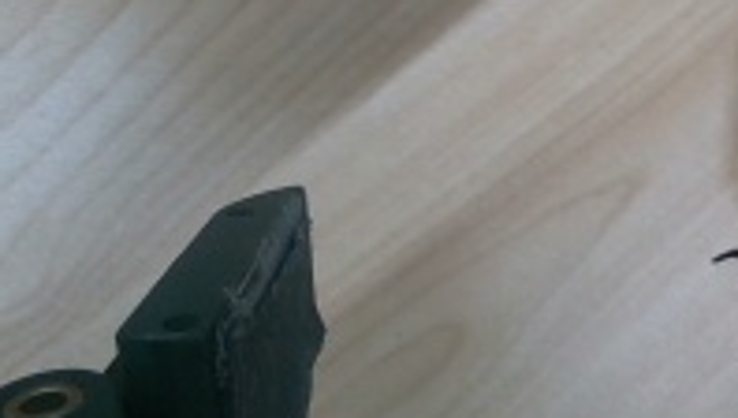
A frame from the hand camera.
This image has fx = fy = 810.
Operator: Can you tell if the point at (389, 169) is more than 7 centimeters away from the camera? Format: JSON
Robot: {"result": true}
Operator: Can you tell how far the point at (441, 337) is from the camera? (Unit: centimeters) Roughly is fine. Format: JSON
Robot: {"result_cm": 16}
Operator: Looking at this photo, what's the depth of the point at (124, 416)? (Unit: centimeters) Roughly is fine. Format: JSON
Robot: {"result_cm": 8}
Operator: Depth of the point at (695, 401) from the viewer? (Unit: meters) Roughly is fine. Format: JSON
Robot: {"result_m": 0.16}
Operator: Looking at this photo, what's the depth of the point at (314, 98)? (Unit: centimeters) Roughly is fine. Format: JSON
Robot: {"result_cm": 17}
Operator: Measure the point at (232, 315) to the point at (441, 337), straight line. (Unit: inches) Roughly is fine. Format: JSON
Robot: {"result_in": 3}
